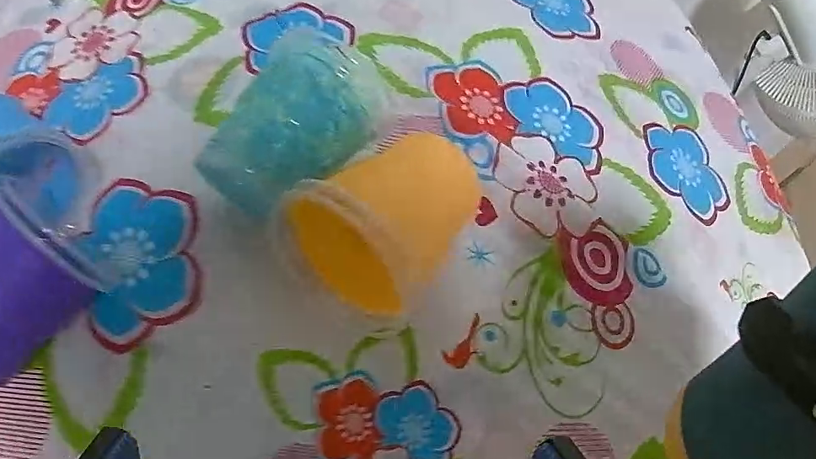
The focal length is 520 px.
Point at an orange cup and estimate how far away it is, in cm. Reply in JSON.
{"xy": [375, 229], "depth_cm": 19.0}
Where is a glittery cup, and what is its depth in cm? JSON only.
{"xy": [309, 111], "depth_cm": 22.2}
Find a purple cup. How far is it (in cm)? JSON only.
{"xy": [19, 285], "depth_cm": 19.2}
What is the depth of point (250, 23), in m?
0.324
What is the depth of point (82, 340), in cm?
24.2
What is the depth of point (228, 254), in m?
0.262
